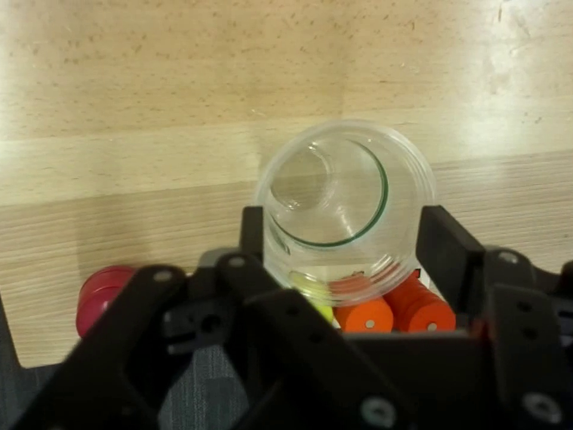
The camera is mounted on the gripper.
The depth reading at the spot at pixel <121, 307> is 10.0 cm.
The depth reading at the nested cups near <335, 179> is 33.0 cm.
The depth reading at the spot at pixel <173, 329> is 10.9 cm.
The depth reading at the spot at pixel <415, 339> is 9.5 cm.
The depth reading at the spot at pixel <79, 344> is 8.9 cm.
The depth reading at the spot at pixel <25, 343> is 31.8 cm.
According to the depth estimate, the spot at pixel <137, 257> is 31.7 cm from the camera.
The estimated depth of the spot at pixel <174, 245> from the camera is 32.0 cm.
